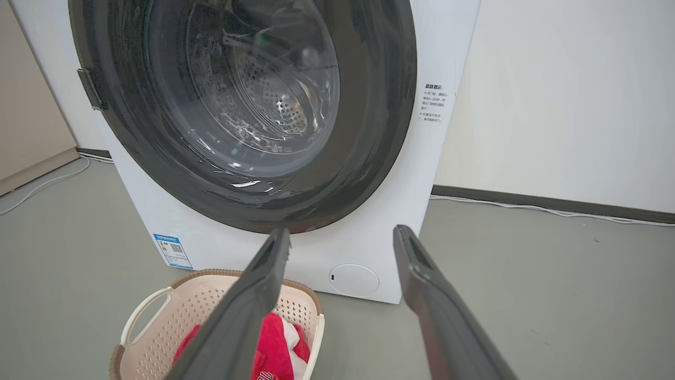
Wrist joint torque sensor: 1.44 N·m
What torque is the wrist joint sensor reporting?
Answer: 1.44 N·m
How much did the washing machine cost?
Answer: The photo doesn't show what the washing machine cost.
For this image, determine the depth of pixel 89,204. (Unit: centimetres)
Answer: Pixel 89,204 sits 98.0 centimetres from the camera.
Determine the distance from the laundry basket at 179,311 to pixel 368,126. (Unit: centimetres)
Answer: Straight-line distance, the laundry basket at 179,311 to pixel 368,126: 50.6 centimetres.
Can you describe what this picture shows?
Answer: A gripper's two dark fingers reach toward a white front-loading washing machine, with a basket of red and white fabric on the grey floor in front of it.
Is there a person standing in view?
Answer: No, nobody is visible.
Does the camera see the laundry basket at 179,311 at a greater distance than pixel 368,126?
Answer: Yes
